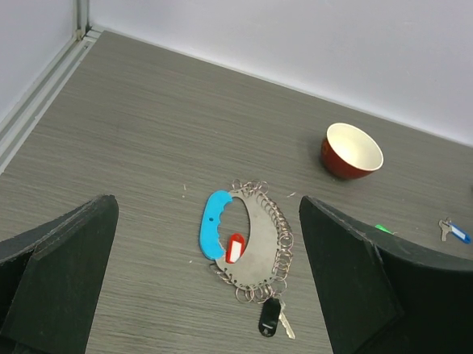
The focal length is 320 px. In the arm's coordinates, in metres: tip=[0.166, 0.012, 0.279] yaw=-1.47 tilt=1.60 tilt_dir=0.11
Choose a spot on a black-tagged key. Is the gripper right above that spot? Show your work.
Black-tagged key: at (269, 318)
Where the gripper would land: (141, 337)
Error right in the image ~ 0.154 m
Error up in the image ~ 0.029 m
Image right, in the arm's axes = (cos(yaw), sin(yaw)) = (cos(-1.47), sin(-1.47)) = (0.101, -0.995)
Image up, in the arm's axes = (-sin(yaw), cos(yaw)) = (0.995, 0.101)
Move = error right * image right + error up * image up = 0.154 * (0.101, -0.995) + 0.029 * (0.995, 0.101) = (0.044, -0.150) m
Goal = tip + move = (0.166, 0.012) + (0.044, -0.150) = (0.210, -0.138) m
Distance to move = sqrt(0.044**2 + (-0.150)**2) = 0.156 m
Lined up (within 0.02 m)? 0.156 >= 0.02, so no
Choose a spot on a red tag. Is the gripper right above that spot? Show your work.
Red tag: at (234, 247)
Where the gripper would land: (141, 337)
Error right in the image ~ 0.109 m
Error up in the image ~ 0.117 m
Image right, in the arm's axes = (cos(yaw), sin(yaw)) = (cos(-1.47), sin(-1.47)) = (0.101, -0.995)
Image up, in the arm's axes = (-sin(yaw), cos(yaw)) = (0.995, 0.101)
Move = error right * image right + error up * image up = 0.109 * (0.101, -0.995) + 0.117 * (0.995, 0.101) = (0.127, -0.097) m
Goal = tip + move = (0.166, 0.012) + (0.127, -0.097) = (0.293, -0.085) m
Distance to move = sqrt(0.127**2 + (-0.097)**2) = 0.160 m
Lined up (within 0.02 m)? 0.160 >= 0.02, so no
